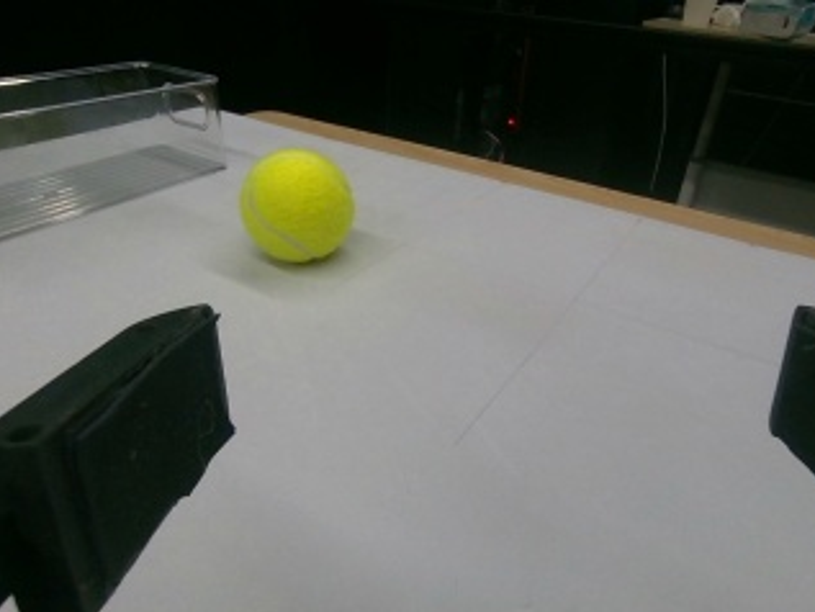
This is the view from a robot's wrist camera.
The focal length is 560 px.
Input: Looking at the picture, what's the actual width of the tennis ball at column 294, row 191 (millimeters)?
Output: 62 mm
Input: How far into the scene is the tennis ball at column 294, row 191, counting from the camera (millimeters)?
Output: 304 mm
